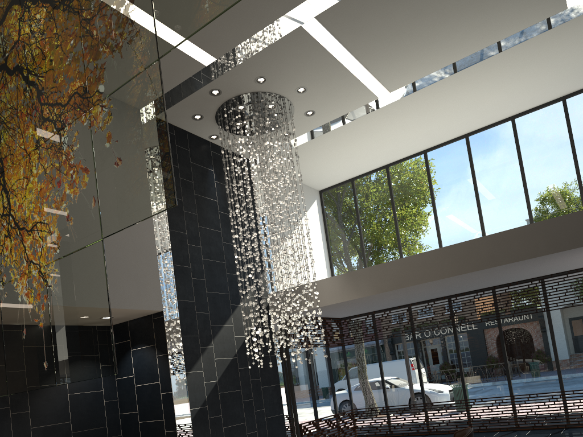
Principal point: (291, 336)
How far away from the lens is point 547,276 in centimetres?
904

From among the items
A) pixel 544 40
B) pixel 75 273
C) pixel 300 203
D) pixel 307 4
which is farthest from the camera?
pixel 300 203

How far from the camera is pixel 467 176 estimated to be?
986 cm

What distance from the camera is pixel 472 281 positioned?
28.0 feet

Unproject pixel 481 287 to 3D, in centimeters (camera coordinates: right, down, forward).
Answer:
(363, -94, 939)

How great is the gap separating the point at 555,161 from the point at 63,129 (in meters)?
9.23

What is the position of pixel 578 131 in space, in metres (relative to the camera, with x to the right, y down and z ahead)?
(5.12, -3.67, 8.76)

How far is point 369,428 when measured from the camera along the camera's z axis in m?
11.0

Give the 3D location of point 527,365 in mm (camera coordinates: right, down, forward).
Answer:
(4448, 551, 9253)

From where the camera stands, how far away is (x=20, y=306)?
2417 millimetres

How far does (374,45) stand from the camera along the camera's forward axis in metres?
6.78

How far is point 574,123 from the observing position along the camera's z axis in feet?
28.8

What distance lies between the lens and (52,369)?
7.40ft

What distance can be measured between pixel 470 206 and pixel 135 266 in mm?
6660

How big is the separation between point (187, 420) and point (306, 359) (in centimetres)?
204

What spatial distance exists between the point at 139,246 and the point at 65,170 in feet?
16.6

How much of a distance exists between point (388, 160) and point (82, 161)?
9.53 metres

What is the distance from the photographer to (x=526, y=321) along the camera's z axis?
9.26m

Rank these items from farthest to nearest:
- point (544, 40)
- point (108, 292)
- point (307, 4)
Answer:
1. point (544, 40)
2. point (307, 4)
3. point (108, 292)

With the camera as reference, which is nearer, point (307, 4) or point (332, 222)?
point (307, 4)

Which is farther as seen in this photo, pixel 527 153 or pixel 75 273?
pixel 527 153

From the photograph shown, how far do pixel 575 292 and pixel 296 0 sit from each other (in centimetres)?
667

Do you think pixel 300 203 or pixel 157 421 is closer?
pixel 157 421
